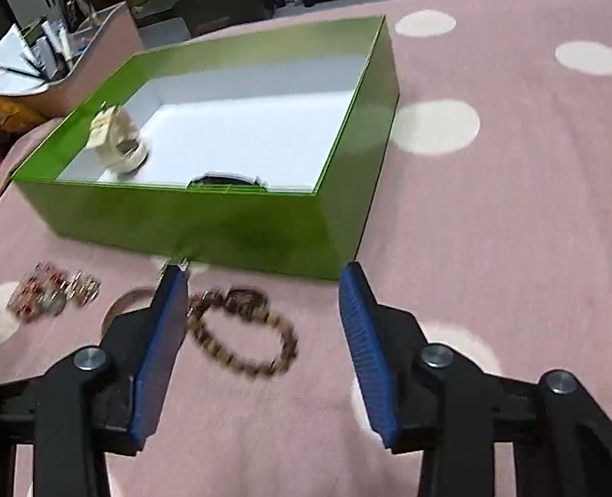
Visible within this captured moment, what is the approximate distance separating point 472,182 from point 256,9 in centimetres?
167.3

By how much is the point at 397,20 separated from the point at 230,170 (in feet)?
0.89

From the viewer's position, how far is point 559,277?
208 millimetres

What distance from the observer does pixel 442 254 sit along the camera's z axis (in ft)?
0.80

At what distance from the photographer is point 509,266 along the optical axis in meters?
0.22

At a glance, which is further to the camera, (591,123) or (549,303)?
(591,123)

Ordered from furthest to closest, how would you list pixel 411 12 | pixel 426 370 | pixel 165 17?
pixel 165 17
pixel 411 12
pixel 426 370

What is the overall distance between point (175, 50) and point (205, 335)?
0.29 meters

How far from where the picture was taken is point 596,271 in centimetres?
20.2

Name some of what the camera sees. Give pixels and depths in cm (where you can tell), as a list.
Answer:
- green box [202, 216]: 23.2 cm
- brown beaded bracelet [245, 335]
- thin bangle [125, 303]
- pale watch [118, 142]: 36.6 cm
- red beaded bracelet [48, 289]

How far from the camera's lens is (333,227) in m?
0.21

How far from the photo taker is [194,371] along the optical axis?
0.23 m

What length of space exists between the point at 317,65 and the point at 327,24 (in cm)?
4.2

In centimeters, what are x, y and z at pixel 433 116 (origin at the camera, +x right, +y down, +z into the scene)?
(10.3, -10.1, 32.2)

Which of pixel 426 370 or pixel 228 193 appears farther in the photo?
pixel 228 193

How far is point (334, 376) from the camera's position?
213 mm

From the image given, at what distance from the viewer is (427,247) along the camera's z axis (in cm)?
24.8

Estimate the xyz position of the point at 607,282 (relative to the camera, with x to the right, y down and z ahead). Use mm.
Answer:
(165, 27, 195)
